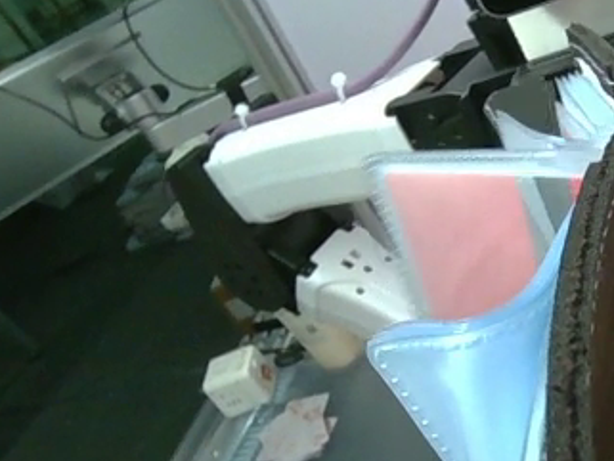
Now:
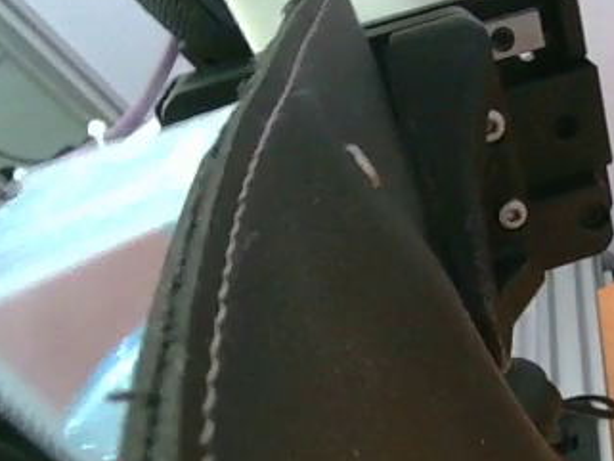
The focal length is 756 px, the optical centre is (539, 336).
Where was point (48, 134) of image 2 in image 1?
[210, 63]
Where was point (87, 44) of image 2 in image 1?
[280, 1]
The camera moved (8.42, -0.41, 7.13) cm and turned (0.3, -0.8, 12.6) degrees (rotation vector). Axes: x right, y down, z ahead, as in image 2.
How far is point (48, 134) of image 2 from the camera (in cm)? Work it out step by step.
Same point in image 1: (210, 63)
Lens distortion: too large to triangulate
Depth by eye ≈ 75.6 cm
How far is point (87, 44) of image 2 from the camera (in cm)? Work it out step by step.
Same point in image 1: (280, 1)
Lens distortion: too large to triangulate
Depth by eye ≈ 60.3 cm
